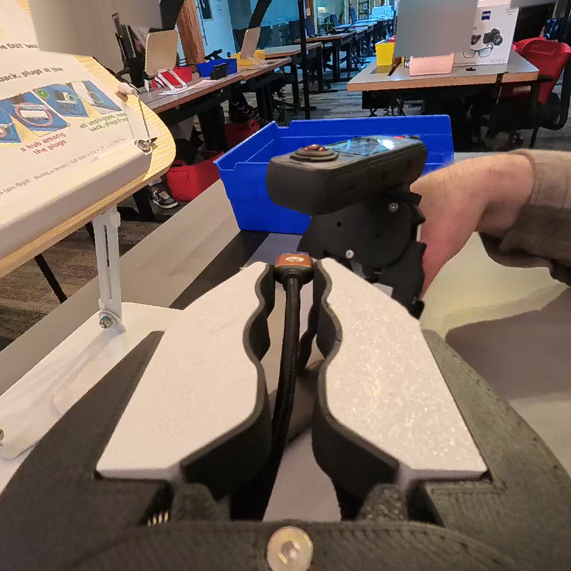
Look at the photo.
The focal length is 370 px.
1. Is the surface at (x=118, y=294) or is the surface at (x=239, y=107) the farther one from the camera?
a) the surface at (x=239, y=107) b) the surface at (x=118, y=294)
a
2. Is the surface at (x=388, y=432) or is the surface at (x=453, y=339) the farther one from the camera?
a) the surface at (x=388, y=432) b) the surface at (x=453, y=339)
b
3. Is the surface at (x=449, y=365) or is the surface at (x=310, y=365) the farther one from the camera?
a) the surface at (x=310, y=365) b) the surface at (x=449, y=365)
a
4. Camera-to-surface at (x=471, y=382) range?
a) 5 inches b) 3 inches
b
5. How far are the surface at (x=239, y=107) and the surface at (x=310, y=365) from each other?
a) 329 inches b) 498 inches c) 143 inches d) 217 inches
c
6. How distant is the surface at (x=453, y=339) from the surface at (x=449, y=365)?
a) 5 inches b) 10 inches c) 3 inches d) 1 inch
b
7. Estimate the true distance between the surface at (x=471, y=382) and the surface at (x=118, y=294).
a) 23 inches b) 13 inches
b
